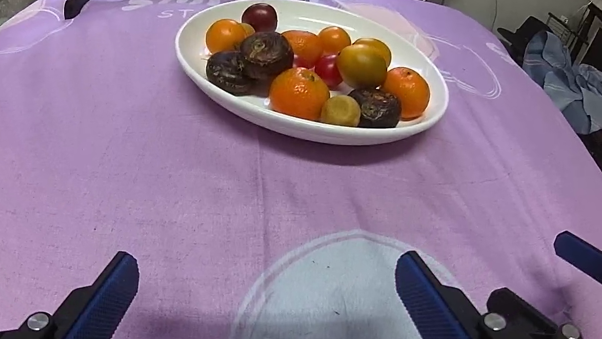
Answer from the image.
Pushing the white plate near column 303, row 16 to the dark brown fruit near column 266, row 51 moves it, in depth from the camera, closer
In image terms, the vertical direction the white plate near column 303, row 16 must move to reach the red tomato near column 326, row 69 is down.
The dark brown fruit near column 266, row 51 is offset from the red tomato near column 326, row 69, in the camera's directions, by 0.052 m left, 0.001 m up and 0.038 m back.
